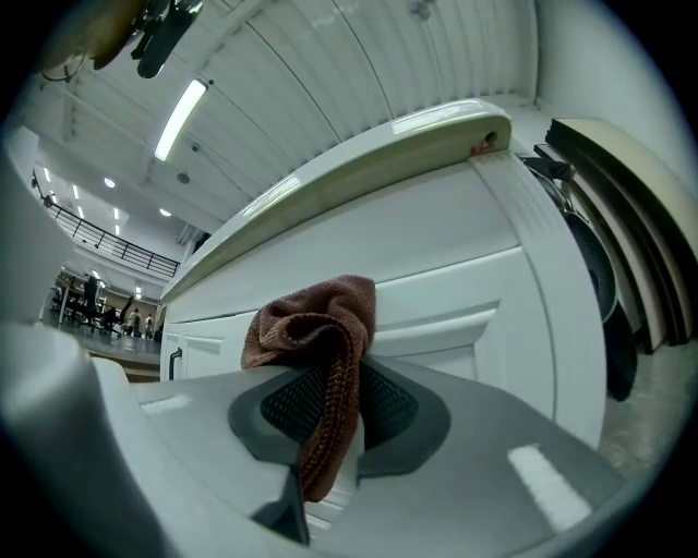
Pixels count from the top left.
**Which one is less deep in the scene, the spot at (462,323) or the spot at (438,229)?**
The spot at (462,323).

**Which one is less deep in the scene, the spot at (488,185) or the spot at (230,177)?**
The spot at (488,185).

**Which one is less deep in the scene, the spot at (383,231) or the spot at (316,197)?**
The spot at (383,231).

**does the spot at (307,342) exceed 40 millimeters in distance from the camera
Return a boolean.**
True

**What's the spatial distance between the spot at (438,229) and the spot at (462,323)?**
68 millimeters.

